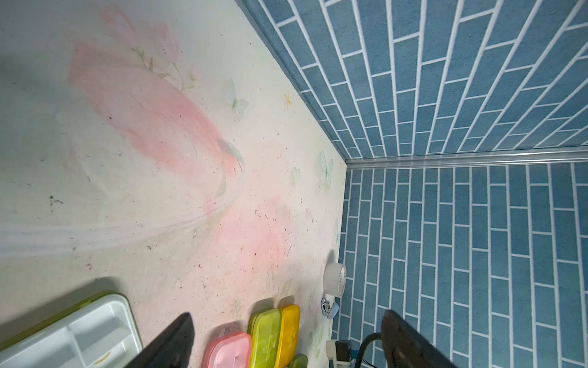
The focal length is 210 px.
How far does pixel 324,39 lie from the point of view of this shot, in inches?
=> 13.5
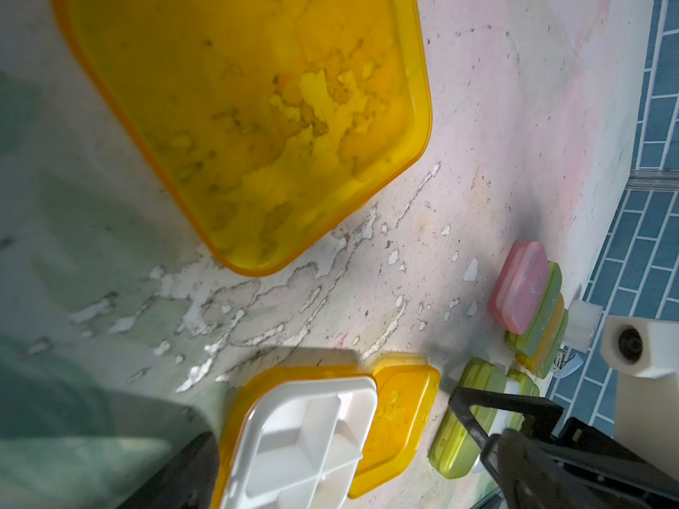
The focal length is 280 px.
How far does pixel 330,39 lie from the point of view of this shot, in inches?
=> 3.7
